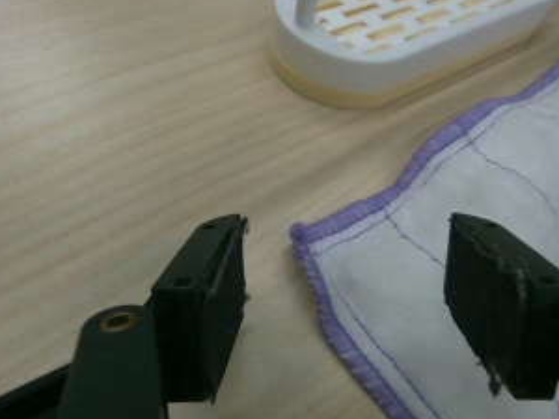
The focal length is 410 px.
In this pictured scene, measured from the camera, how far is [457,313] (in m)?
0.090

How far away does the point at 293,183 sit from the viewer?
0.487 feet

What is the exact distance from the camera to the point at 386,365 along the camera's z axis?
117 millimetres

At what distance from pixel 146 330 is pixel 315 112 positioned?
0.406 ft

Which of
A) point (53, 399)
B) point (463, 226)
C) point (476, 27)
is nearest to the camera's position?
point (53, 399)

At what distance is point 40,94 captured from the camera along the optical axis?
160 millimetres

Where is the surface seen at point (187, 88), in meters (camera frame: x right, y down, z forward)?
(-0.037, -0.049, 0.169)

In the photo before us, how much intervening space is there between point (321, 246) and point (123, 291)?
62 mm

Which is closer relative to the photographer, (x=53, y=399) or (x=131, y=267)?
(x=53, y=399)

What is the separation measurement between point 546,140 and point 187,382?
16.2cm

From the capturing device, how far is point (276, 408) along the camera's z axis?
0.109 m

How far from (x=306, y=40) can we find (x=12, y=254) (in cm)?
12.0

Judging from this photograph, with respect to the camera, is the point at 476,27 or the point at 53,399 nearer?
the point at 53,399

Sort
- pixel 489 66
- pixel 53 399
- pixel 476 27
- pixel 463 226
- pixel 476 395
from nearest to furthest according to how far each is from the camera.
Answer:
pixel 53 399, pixel 463 226, pixel 476 395, pixel 476 27, pixel 489 66

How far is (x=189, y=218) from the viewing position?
138 millimetres

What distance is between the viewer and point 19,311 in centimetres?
11.8

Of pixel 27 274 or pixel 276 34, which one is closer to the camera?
pixel 27 274

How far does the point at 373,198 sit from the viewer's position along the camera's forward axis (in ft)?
0.480

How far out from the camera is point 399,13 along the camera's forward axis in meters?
0.189

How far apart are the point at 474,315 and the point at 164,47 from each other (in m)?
0.163

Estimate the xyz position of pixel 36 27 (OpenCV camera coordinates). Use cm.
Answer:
(-10.2, -7.7, 18.0)

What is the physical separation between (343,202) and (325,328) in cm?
4.7

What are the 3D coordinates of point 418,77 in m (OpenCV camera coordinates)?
(0.060, -0.057, 0.170)
